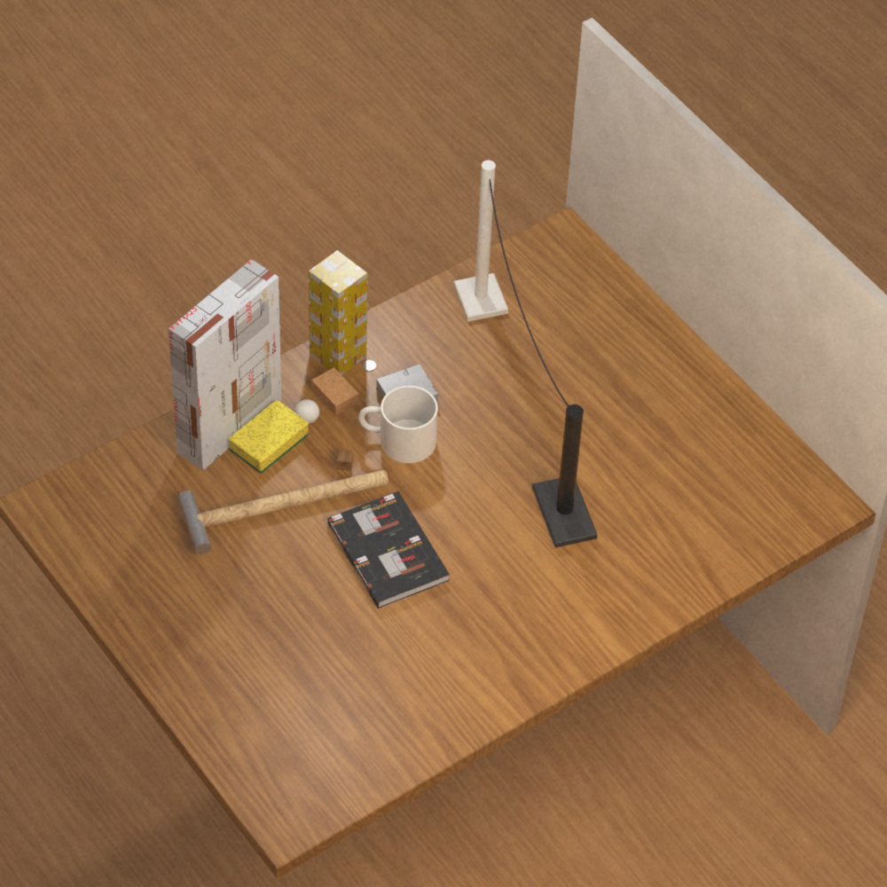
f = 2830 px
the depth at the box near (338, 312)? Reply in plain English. The camera is 459cm from the box near (338, 312).
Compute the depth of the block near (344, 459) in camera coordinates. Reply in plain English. The block near (344, 459) sits about 458cm away.
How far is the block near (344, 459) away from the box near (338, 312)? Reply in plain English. My estimate is 24cm.
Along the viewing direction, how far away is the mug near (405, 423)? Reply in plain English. Its depth is about 465cm.
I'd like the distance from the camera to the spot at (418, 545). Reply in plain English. 448cm from the camera.
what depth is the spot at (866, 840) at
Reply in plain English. Roughly 493cm from the viewpoint.
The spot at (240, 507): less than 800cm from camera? yes
